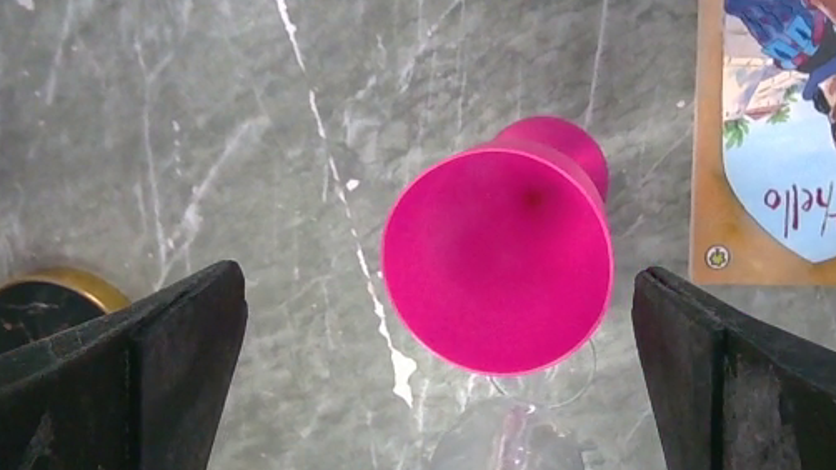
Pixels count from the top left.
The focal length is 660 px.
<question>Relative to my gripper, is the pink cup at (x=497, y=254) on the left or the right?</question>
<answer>Right.</answer>
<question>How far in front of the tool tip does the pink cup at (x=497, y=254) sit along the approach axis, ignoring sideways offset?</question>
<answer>Roughly 0.091 metres.</answer>
